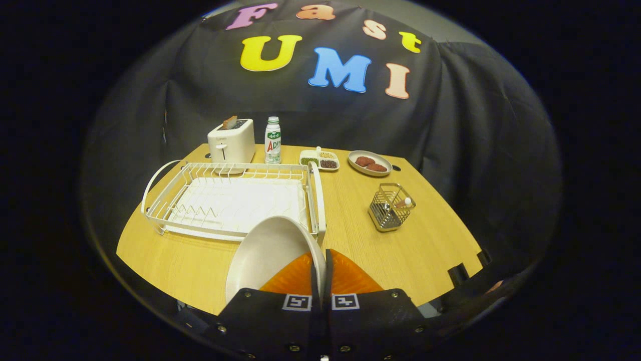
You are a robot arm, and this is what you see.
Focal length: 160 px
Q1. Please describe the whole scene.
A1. A light wooden table stands before a black cloth backdrop decorated with colourful letters. On the table are a white dish rack, a toaster, a bottle, a divided dish, a plate of round brown items and a small wire basket. In the foreground, a black gripper with orange fingers is beside a pale, rounded dish.

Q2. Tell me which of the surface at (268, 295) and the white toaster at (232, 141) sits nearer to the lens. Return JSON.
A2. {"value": "surface at (268, 295)"}

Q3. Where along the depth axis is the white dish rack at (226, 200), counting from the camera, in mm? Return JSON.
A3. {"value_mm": 385}

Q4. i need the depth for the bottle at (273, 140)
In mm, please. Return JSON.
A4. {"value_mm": 507}

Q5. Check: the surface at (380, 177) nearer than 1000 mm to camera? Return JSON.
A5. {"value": true}

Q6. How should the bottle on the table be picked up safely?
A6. It should be gripped firmly around its body and kept upright while it is lifted.

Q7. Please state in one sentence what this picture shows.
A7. The picture shows a wooden table holding a toaster, a bottle, a dish rack and several food containers, viewed from above a gripper with orange fingers.

